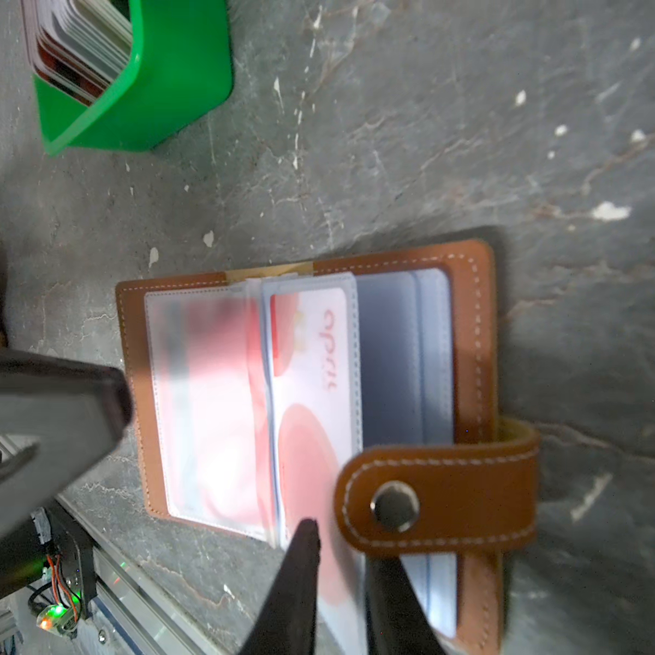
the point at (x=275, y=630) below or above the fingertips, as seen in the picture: below
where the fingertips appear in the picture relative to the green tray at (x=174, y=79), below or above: below
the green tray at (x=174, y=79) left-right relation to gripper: left
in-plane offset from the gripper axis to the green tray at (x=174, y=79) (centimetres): left: 5.4 and up: 10.2
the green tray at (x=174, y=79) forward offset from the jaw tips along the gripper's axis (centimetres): 8.4
